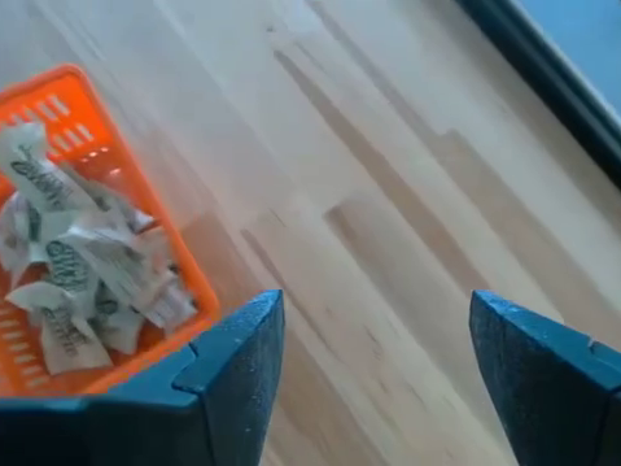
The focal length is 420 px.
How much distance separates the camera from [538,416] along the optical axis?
73 millimetres

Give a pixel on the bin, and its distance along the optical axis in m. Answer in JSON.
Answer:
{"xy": [11, 109], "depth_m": 0.224}

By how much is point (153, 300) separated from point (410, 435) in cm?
16.8

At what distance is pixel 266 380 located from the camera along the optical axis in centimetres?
8.9

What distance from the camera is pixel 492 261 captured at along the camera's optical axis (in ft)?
0.888

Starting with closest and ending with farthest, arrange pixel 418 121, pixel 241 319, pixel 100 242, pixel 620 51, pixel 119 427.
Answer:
pixel 119 427 → pixel 241 319 → pixel 100 242 → pixel 418 121 → pixel 620 51

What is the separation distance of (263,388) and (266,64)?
0.254m

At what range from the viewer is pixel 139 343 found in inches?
9.57

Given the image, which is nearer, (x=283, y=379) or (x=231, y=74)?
(x=283, y=379)

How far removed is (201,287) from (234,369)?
5.39 inches

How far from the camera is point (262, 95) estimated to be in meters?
0.288

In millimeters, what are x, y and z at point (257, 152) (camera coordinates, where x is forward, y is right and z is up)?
(279, -34, 53)

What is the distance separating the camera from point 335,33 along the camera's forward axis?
30.1cm

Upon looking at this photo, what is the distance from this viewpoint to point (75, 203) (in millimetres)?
235

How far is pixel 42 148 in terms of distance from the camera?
23.2cm

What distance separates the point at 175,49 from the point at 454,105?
0.196m

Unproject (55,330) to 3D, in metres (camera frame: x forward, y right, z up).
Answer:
(0.230, -0.134, -0.051)

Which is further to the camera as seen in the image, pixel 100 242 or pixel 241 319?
pixel 100 242
